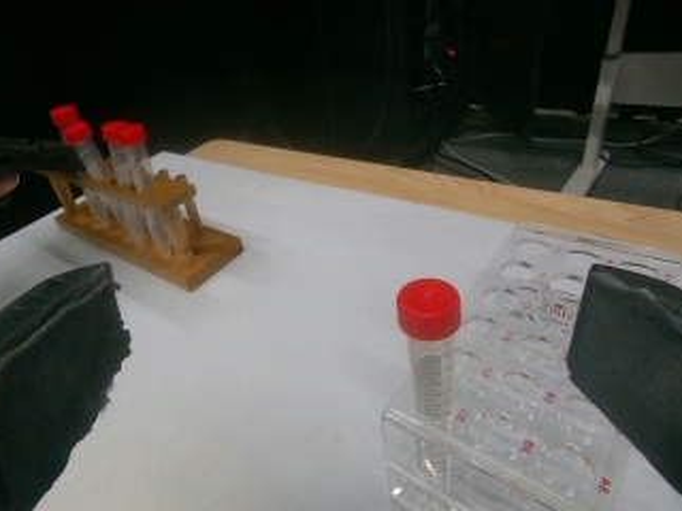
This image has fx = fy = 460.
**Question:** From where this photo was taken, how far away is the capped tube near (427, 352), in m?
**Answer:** Estimated at 0.161 meters.

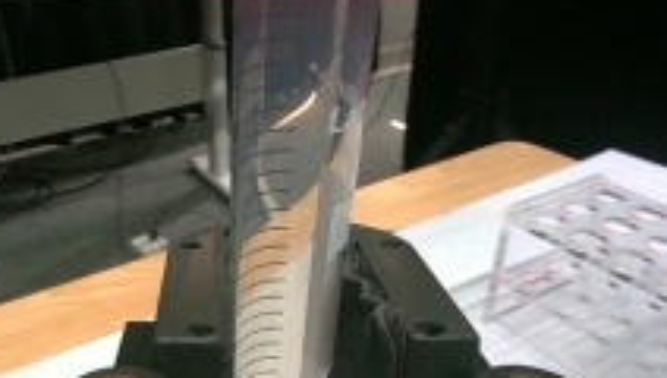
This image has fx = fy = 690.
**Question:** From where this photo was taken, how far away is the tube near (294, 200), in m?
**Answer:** Estimated at 0.074 meters.

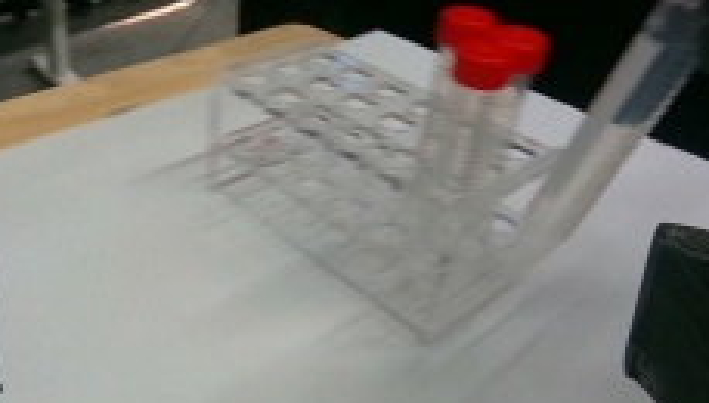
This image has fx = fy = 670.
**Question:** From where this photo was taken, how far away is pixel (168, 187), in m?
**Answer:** Estimated at 0.370 meters.

